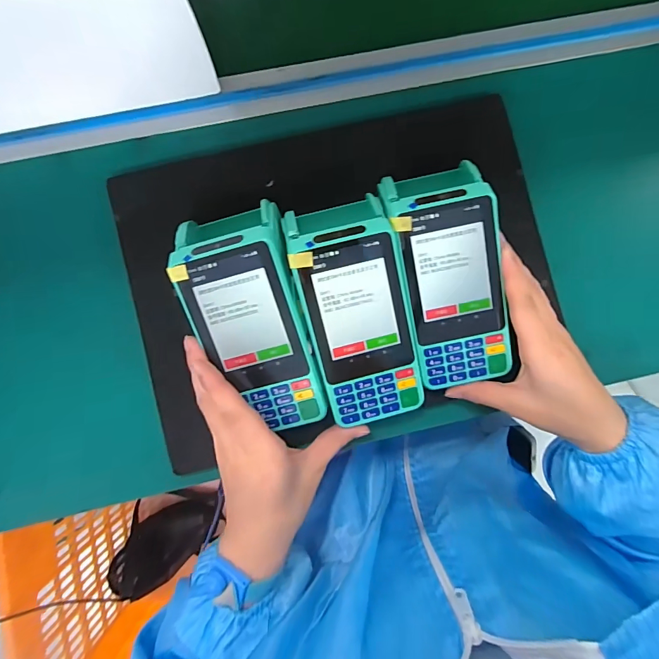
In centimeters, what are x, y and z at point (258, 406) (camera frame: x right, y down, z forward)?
(-5.1, 5.5, 29.7)

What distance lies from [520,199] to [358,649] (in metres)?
0.348

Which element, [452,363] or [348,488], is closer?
[452,363]

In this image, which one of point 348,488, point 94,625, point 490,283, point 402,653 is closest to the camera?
point 402,653

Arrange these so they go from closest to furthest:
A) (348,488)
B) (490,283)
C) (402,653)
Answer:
(402,653) < (490,283) < (348,488)

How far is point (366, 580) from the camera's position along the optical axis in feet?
0.922

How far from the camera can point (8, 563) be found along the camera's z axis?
679 millimetres

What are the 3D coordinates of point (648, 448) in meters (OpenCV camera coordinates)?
(0.228, 0.083, 0.265)

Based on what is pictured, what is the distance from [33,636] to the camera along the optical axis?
2.297 ft

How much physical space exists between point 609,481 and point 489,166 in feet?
0.894

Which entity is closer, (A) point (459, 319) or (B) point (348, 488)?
(A) point (459, 319)

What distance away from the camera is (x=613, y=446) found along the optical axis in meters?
0.267

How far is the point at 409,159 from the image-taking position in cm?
36.1

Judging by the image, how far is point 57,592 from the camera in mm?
764

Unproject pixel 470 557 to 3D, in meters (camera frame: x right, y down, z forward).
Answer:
(0.101, 0.160, 0.279)

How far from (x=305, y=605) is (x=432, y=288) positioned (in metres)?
0.257

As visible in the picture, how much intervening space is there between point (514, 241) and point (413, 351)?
0.147m

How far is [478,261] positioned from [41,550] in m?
0.864

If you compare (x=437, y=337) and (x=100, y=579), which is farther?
(x=100, y=579)

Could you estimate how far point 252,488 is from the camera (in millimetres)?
274

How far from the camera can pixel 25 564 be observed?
2.302 feet

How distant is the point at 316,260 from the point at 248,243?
47mm

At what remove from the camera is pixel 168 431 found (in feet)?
1.093
